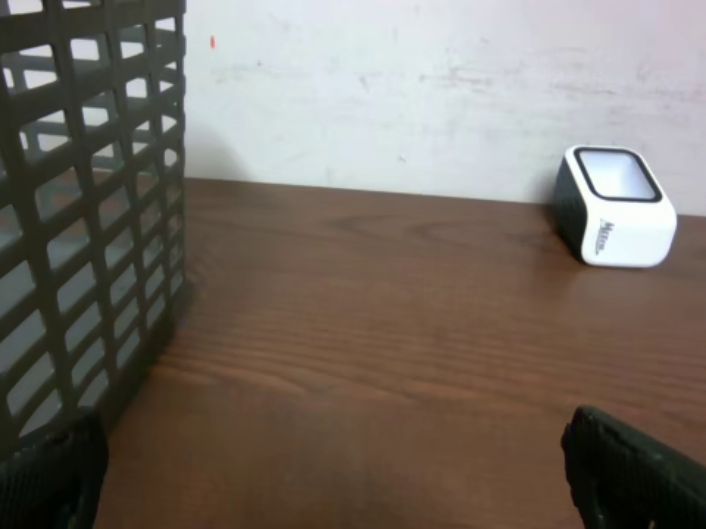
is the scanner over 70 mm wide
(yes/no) Yes
